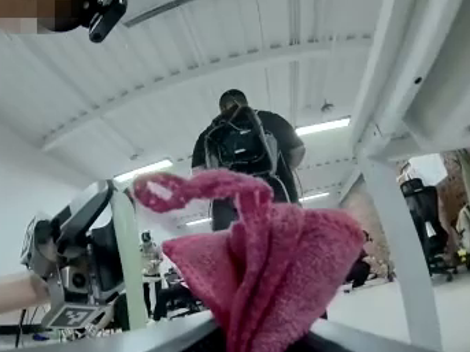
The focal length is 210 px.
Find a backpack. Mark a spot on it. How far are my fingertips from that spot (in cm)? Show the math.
Where the fingertips would meet: pixel (234, 305), depth ≈ 10.7 cm
Backpack: pixel (237, 143), depth ≈ 96.7 cm
Forward = object depth - fingertip depth = 96.7 - 10.7 = 86.0 cm
Right of the fingertips ≈ -4.0 cm
Down from the fingertips ≈ -36.8 cm
Total distance = √(forward² + right² + down²) = √(86.0² + (-4.0)² + (-36.8)²) = 93.6 cm
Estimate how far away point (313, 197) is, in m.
6.007
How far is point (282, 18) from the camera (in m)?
1.773
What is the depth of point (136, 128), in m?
2.932
